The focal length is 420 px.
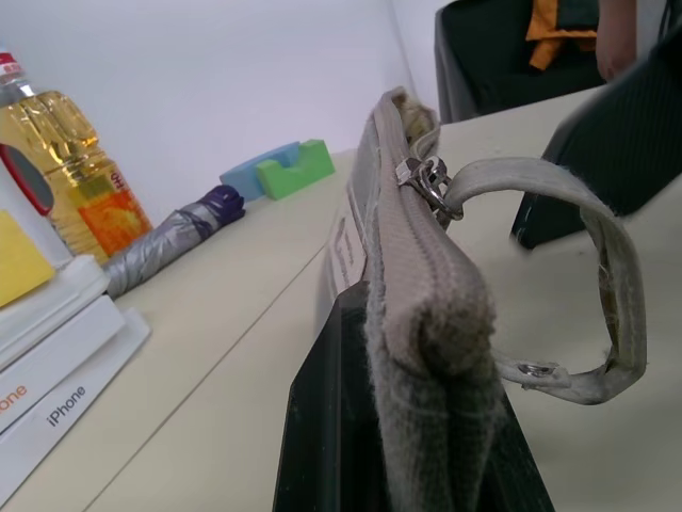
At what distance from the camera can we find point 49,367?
0.262 meters

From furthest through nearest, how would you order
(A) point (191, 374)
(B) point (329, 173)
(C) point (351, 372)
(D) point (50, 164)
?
(B) point (329, 173) → (D) point (50, 164) → (A) point (191, 374) → (C) point (351, 372)

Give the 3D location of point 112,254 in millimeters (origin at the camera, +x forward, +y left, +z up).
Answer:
(504, 273, 4)

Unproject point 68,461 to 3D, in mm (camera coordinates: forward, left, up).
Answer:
(236, 153, -115)

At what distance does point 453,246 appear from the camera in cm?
6.3

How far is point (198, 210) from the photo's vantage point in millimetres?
524

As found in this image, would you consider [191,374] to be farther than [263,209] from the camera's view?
No

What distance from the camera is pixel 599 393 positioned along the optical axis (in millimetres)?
85

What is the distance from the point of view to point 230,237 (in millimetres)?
509

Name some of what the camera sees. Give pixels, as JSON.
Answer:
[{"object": "grid pouch", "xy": [416, 321]}]

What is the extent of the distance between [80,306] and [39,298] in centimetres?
2.6

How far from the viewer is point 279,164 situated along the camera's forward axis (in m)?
0.588

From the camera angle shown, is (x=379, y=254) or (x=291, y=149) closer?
(x=379, y=254)

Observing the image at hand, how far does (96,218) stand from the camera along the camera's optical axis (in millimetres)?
492

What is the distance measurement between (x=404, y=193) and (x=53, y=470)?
10.48 inches

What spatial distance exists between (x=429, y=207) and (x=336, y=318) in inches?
1.03

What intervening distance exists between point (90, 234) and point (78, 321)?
9.96 inches

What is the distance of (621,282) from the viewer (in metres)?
0.070
